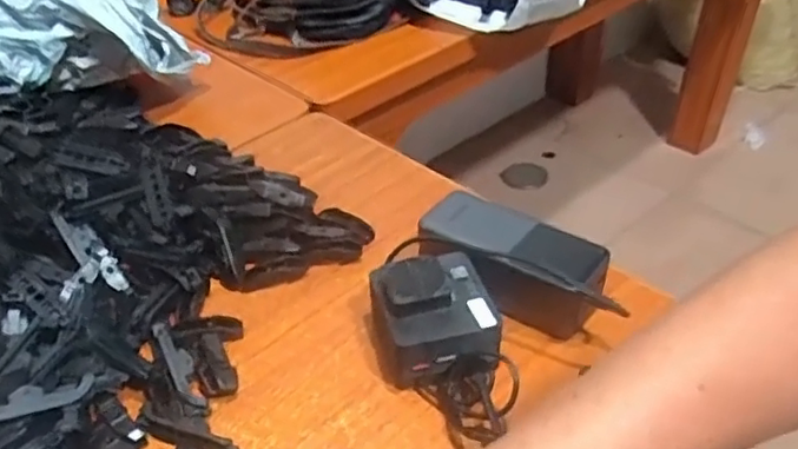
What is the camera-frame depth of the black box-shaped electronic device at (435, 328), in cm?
48.5
